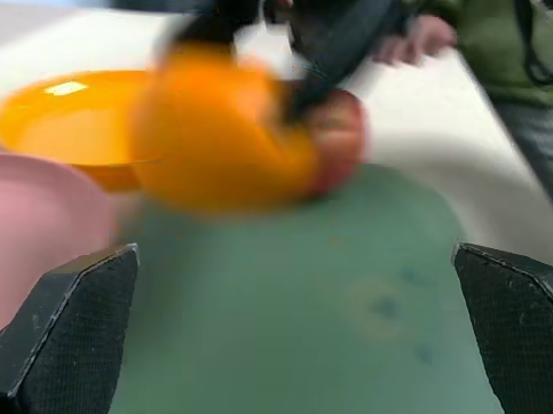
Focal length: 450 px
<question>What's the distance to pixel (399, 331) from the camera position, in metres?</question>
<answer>0.225 m.</answer>
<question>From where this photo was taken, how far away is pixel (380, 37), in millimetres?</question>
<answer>167 mm.</answer>
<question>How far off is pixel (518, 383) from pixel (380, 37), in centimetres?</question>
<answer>12.8 cm.</answer>
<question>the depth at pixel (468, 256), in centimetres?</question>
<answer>9.8 cm.</answer>
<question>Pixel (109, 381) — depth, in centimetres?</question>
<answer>8.0 cm.</answer>
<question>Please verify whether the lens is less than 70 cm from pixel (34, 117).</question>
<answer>Yes.</answer>
